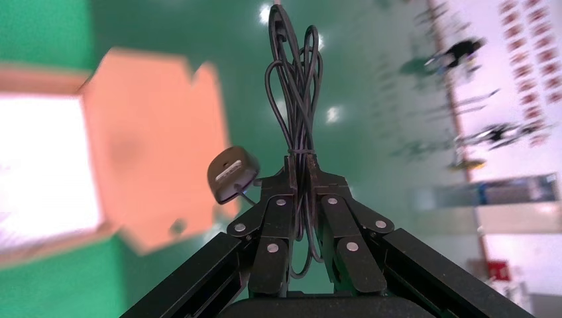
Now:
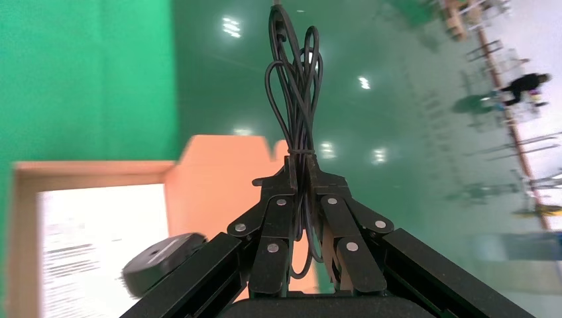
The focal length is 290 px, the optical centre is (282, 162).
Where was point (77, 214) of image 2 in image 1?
out of view
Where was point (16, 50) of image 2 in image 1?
out of view
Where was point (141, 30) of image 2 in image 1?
out of view
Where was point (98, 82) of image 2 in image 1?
out of view
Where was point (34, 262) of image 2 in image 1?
out of view
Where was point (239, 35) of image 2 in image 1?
out of view
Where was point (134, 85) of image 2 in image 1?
out of view
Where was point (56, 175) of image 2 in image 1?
out of view
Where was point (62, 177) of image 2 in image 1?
out of view
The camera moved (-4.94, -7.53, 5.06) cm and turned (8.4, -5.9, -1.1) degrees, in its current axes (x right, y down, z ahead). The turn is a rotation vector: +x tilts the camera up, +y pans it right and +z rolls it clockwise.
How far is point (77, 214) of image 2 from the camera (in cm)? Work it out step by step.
In image 1: out of view, so can't triangulate
Estimated depth ≈ 37.6 cm
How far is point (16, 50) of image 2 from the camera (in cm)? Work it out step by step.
In image 1: out of view, so can't triangulate
Estimated depth ≈ 37.8 cm
